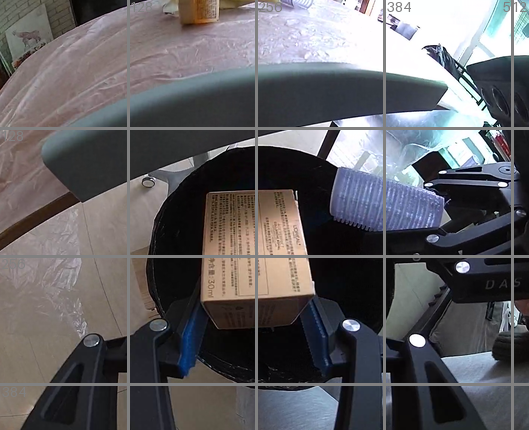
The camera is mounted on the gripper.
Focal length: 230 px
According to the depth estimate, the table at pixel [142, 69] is 4.3 inches from the camera.
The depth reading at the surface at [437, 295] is 30.1 inches.
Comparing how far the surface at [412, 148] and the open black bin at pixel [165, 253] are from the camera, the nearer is the open black bin at pixel [165, 253].
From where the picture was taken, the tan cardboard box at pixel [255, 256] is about 3.5 inches away.
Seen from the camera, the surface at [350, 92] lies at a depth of 4.2 inches.
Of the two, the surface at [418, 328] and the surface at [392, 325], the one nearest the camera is the surface at [418, 328].
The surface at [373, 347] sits 2.4 inches from the camera.
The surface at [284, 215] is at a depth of 4.0 inches.
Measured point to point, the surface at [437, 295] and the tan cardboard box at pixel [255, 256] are 42.4 inches apart.
